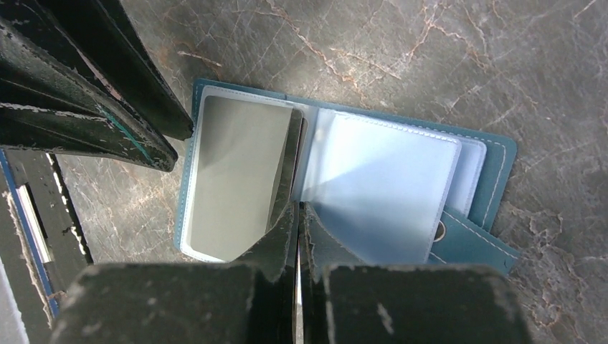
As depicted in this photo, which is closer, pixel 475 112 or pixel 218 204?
pixel 475 112

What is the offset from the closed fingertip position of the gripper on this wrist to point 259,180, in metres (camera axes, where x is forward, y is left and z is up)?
(0.008, 0.020, 0.013)

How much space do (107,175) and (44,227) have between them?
9.5 centimetres

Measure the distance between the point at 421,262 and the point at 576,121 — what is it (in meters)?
0.079

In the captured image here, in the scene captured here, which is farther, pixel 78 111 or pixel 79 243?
pixel 79 243

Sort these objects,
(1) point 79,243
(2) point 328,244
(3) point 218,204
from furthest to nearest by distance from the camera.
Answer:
(1) point 79,243 > (3) point 218,204 > (2) point 328,244

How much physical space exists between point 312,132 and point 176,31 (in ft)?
0.351

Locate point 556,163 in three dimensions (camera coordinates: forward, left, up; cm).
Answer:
(11.6, -9.6, 0.4)

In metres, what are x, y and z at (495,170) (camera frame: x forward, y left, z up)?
(0.123, -0.077, 0.001)

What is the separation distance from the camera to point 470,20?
12.3 centimetres

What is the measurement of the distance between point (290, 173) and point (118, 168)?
0.138 meters

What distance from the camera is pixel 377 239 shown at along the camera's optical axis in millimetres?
139

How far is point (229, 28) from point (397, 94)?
0.322 ft

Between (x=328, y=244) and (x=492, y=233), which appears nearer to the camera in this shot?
(x=328, y=244)

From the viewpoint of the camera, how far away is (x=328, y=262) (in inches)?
3.05

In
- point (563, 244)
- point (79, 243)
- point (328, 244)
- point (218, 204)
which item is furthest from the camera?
point (79, 243)

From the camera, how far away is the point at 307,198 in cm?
15.3

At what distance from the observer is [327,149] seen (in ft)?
0.486

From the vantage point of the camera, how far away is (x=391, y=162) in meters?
0.136

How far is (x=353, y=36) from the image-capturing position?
141 millimetres

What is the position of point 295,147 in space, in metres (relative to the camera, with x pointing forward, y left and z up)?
(0.149, 0.003, 0.012)

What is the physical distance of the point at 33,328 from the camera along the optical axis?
27.3 cm

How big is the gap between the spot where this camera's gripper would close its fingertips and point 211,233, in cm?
5.6

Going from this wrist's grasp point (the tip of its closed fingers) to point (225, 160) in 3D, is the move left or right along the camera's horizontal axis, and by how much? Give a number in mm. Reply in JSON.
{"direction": "left", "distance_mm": 39}

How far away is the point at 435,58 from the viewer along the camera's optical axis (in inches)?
5.07

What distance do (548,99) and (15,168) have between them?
1.224 ft

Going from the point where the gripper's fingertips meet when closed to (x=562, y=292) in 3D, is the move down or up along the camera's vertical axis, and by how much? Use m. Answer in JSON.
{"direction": "down", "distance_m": 0.029}
